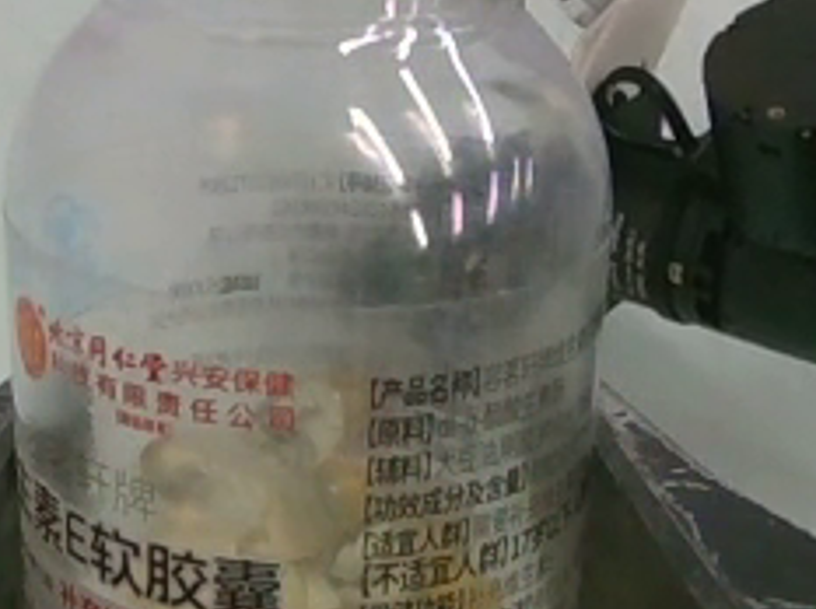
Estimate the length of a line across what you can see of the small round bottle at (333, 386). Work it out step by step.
Actual size ≈ 4.6 cm
Endpoints: (15, 386), (590, 386)
Size in pixels = 590 - 15 = 575 px
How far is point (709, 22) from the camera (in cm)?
73.0
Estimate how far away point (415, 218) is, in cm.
9.8
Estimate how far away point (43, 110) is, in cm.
10.8
